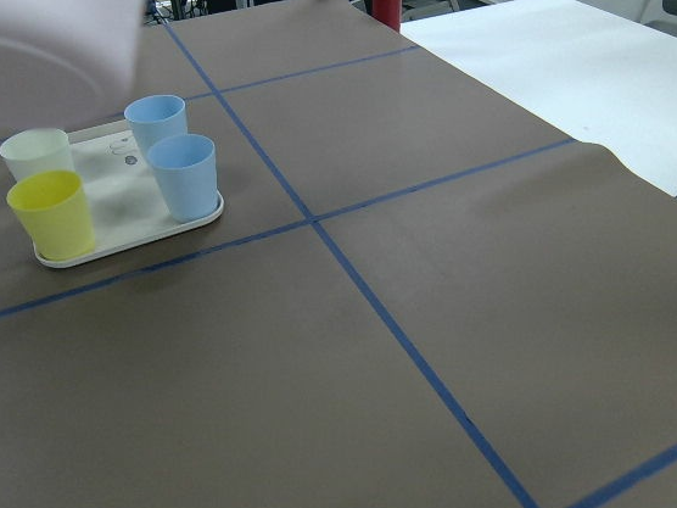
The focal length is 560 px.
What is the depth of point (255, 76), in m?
0.996
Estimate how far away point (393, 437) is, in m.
0.449
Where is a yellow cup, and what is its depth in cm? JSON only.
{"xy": [48, 200], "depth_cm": 62.4}
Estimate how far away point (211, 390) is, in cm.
49.2
